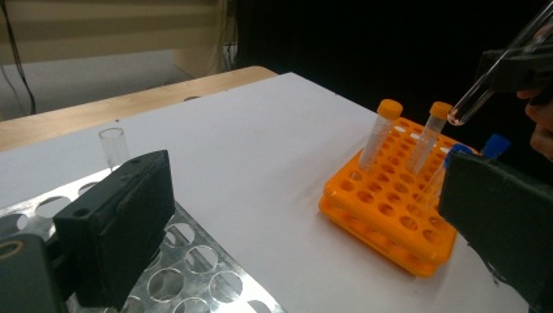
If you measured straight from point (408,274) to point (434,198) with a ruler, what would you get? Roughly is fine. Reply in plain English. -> Measured point to point, point (408,274) and point (434,198) are 8 cm apart.
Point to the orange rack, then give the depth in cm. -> (391,215), 27 cm
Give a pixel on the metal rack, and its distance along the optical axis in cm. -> (189,274), 16 cm
